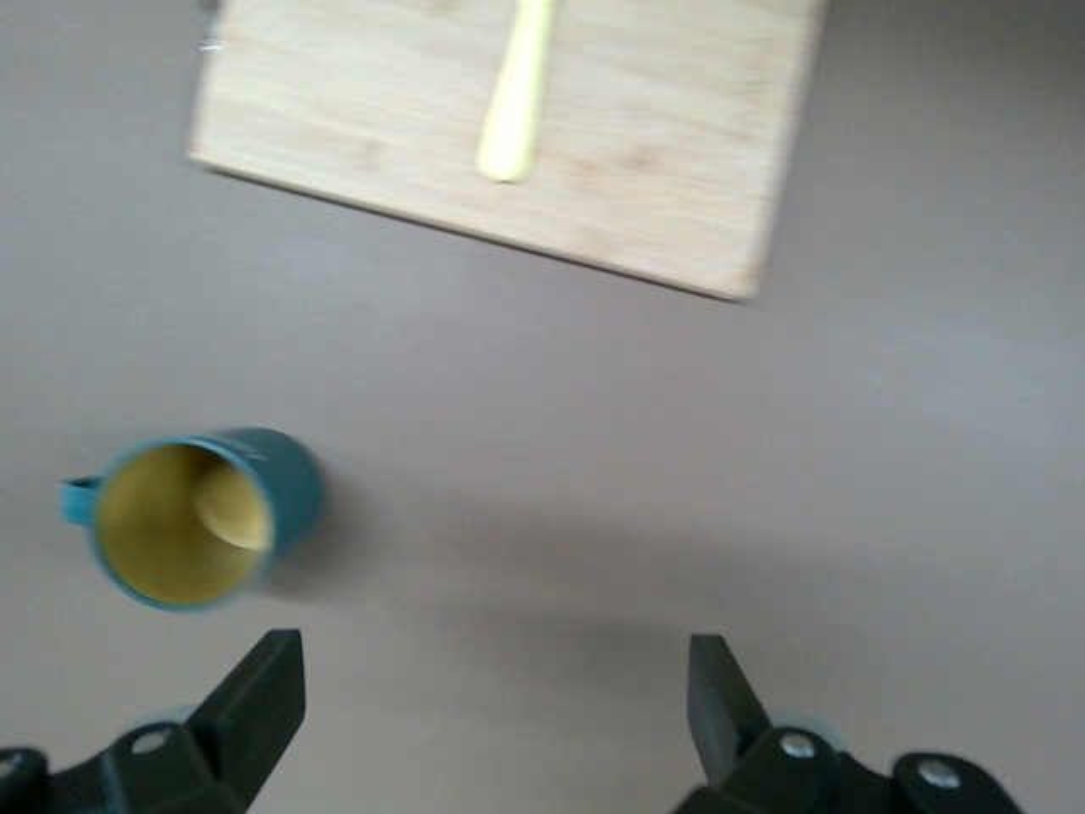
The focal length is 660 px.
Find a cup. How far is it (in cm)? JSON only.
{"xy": [190, 518], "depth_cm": 37.5}
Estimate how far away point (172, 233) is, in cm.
39.0
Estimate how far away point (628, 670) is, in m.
0.417
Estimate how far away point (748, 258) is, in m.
0.397
